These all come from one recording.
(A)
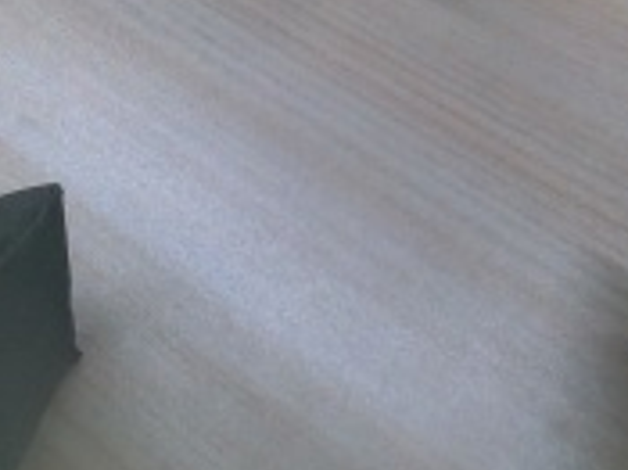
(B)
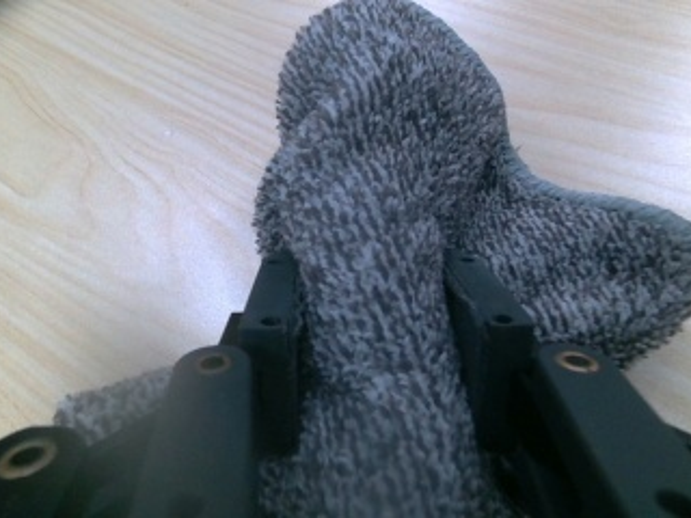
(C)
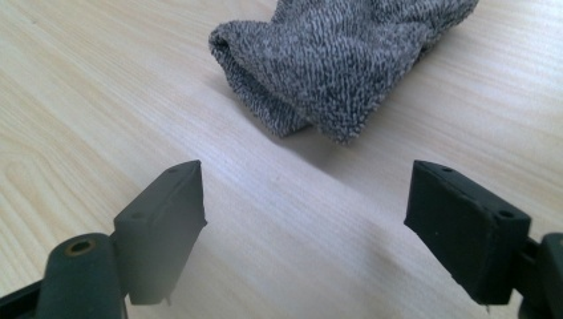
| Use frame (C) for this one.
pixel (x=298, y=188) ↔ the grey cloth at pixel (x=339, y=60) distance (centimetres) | 6.1 |
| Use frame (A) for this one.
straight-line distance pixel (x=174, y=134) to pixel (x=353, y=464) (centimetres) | 5.5 |
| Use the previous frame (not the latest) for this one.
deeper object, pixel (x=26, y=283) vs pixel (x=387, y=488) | pixel (x=26, y=283) |
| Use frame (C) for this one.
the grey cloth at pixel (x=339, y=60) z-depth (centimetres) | 12.2 |
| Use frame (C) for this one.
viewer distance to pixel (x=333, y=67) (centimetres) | 12.2 |
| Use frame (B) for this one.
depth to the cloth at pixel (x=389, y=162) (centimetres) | 8.9 |
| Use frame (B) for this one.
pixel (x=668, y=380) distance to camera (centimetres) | 11.3 |
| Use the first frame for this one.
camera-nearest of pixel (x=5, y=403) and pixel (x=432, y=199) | pixel (x=5, y=403) |
